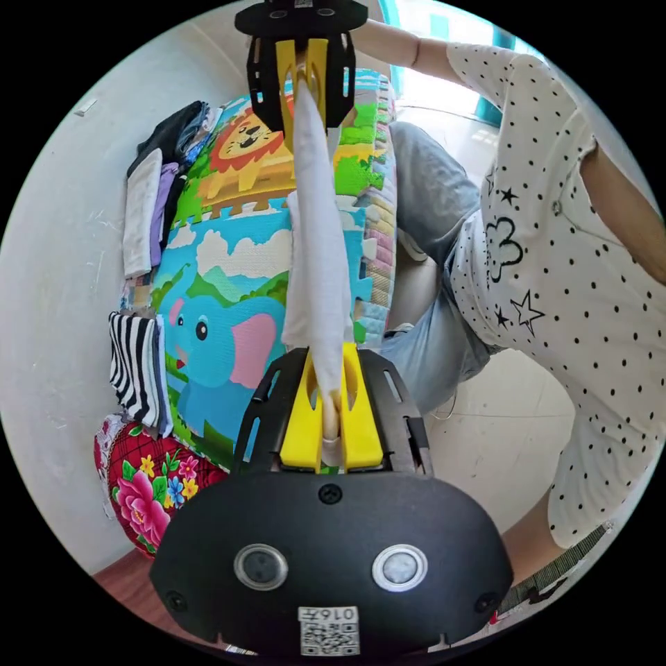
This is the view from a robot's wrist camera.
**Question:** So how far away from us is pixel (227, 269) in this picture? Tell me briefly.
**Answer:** The depth is 428mm.

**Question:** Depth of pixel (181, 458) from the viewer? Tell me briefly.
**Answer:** Estimated at 435mm.

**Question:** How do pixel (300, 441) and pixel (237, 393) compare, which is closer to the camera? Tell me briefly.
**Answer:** Should be pixel (300, 441).

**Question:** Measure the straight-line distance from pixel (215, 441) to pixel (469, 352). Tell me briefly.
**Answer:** It comes to 758mm.

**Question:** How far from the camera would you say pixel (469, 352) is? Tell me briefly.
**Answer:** Maybe 435mm.

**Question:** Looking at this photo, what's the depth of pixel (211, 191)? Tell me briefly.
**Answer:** I'd say 433mm.

